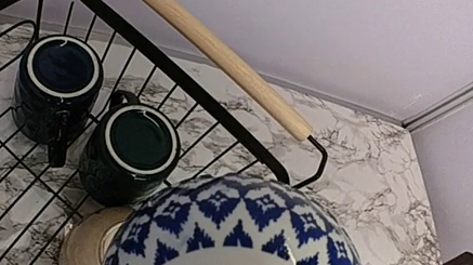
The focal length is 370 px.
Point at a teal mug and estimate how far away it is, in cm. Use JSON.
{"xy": [132, 150], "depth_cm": 31.7}
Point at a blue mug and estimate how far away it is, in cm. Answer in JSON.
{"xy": [60, 73], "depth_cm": 30.4}
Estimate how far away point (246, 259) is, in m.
0.098
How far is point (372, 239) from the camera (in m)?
0.623
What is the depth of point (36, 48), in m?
0.296
